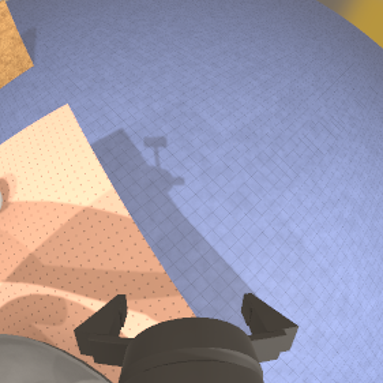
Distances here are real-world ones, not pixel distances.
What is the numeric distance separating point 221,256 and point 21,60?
5.604 feet

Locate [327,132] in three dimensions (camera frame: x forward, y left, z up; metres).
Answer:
(1.198, -0.828, 0.352)

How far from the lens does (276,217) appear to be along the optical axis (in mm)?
952

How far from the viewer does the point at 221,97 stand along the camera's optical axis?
3.875 feet

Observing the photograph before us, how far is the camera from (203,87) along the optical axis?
119.6cm

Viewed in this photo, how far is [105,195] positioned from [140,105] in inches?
39.32

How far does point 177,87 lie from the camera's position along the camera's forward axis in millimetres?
1175

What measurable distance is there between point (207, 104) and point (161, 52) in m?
0.542

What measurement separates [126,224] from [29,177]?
0.131 metres

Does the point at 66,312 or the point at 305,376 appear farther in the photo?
the point at 305,376

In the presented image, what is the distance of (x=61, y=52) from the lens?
49.30 inches

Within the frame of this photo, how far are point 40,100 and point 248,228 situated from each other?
131.3 centimetres

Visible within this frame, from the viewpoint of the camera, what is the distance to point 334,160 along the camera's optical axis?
1.125m

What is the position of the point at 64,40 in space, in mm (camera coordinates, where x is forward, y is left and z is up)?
(1319, 945, 1189)

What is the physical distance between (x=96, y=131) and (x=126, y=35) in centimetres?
91.1

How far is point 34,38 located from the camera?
1334mm

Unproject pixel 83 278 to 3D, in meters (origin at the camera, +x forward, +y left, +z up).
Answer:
(0.187, 0.099, -0.081)

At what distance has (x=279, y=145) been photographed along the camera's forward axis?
3.621 feet

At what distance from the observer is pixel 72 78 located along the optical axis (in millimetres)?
1147
